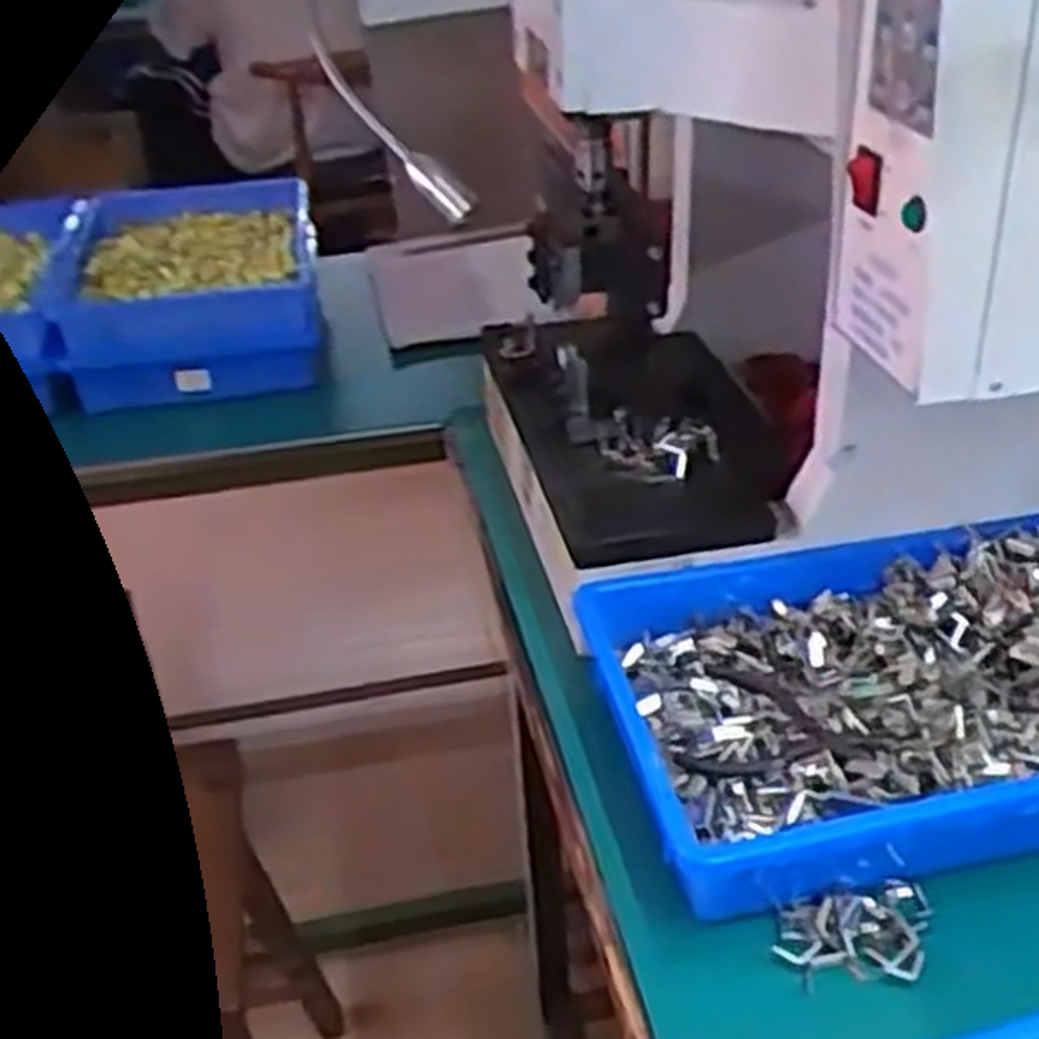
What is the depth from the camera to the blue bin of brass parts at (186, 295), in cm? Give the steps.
Edge pixels: (47, 306), (322, 308)
Real size across the view ≈ 28.7 cm
Size in pixels = sqrt((322 - 47)^2 + (308 - 306)^2) = 275 px
Focal length ≈ 1230 px
Depth = focal length * real size / size in pixels = 1230 * 28.7 / 275 = 128.4 cm
